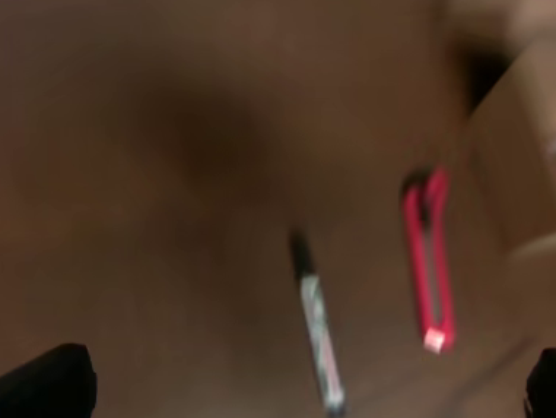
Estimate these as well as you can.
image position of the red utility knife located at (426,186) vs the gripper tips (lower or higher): higher
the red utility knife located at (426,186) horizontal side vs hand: right
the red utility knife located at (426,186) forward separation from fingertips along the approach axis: 33 cm
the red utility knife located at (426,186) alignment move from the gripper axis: 11 cm to the right, 10 cm down
